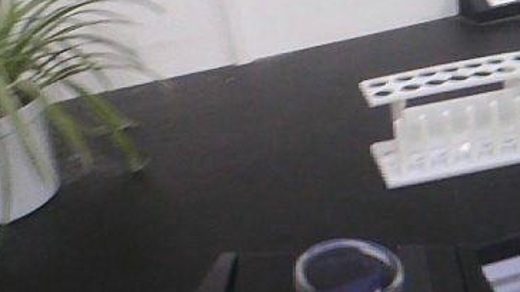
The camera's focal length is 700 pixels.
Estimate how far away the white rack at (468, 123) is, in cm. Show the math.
Real span ≈ 13.0 cm
Edge pixels: (457, 64), (478, 171)
Span in pixels = √((478 - 457)² + (171 - 64)²) = 109 px
Distance = focal length · real span / span in pixels = 700 · 13.0 / 109 = 83.5 cm
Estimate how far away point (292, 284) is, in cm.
10.9
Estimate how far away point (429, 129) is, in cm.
82.1
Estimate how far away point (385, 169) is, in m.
0.818
